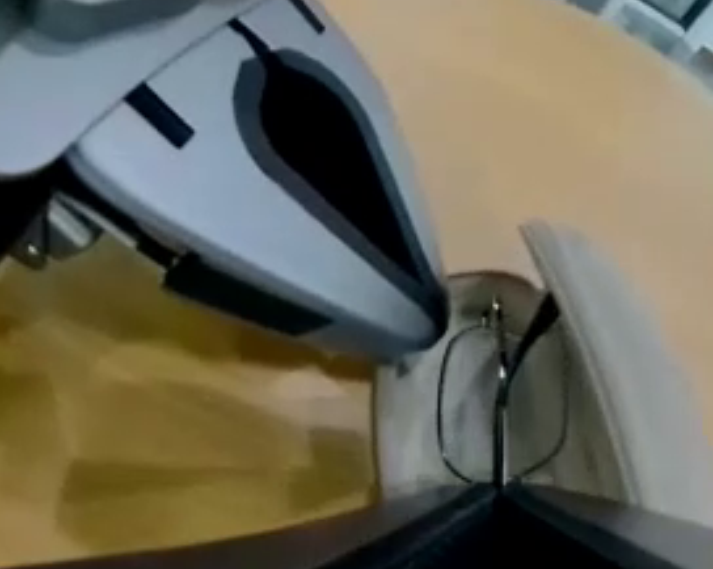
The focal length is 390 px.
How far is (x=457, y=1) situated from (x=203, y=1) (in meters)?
0.35

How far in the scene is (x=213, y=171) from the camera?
8.0cm

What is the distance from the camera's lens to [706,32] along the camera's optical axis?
2.49 m

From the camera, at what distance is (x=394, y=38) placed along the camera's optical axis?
0.28 meters

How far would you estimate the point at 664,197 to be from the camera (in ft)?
0.81

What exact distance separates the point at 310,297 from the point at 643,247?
23.8 cm

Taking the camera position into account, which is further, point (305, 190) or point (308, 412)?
point (308, 412)

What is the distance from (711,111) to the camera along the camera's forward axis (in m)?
0.35

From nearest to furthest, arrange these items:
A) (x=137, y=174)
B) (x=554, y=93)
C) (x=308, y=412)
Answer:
(x=137, y=174)
(x=308, y=412)
(x=554, y=93)

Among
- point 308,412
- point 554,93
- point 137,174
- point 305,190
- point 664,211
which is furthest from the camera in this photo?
point 554,93

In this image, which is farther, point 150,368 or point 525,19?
point 525,19

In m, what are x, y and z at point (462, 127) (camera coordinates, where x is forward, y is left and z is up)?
(0.243, -0.064, 0.104)

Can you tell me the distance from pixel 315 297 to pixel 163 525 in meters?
0.11

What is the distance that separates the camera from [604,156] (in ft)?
0.84

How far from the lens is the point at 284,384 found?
0.525 feet

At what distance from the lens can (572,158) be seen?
0.810 ft

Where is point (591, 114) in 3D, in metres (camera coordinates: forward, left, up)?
(0.279, -0.189, 0.150)

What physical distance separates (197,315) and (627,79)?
44.5 centimetres

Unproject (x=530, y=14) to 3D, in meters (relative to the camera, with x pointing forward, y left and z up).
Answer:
(0.348, -0.165, 0.296)

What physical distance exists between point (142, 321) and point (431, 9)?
12.97 inches

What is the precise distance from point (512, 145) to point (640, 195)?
11.2cm

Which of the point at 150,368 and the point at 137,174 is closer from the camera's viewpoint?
the point at 137,174

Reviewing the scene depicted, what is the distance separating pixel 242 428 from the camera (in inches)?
5.94
